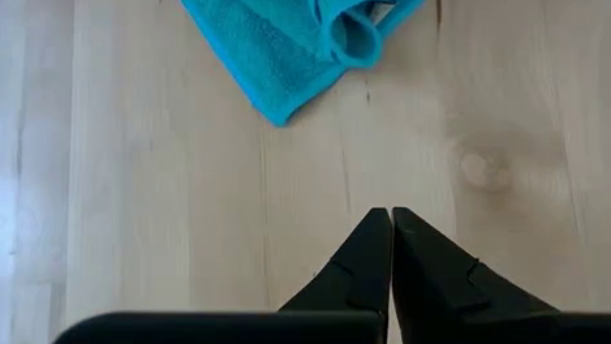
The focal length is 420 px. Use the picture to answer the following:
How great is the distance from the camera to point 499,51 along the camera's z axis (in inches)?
6.95

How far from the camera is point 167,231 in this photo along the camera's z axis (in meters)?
0.25

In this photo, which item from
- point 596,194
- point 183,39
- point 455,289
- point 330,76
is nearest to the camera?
point 455,289

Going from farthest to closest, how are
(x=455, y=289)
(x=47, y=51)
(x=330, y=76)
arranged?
1. (x=47, y=51)
2. (x=330, y=76)
3. (x=455, y=289)

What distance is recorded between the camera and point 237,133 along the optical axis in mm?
231

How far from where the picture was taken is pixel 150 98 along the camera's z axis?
26.1cm

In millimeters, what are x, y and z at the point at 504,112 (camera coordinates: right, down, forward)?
(86, -26, 174)

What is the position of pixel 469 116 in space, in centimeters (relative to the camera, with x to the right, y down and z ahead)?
(7.3, -2.4, 18.0)

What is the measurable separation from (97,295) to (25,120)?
13.8 cm

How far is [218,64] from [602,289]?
8.43 inches

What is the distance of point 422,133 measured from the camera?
0.19 m

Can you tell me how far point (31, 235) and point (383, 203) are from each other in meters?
0.24

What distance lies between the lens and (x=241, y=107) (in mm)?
232

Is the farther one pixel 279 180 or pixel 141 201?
pixel 141 201

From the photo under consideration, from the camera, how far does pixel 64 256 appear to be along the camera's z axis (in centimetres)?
27.9

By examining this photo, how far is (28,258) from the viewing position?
0.962ft

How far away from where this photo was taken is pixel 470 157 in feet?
0.58

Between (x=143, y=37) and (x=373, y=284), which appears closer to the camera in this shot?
(x=373, y=284)

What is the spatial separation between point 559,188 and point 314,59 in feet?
0.41

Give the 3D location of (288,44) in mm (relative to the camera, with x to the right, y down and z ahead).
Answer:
(-8, -64, 213)

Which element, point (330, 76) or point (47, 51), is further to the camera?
point (47, 51)

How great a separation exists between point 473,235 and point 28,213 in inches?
11.17

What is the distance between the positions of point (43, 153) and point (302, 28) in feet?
0.68
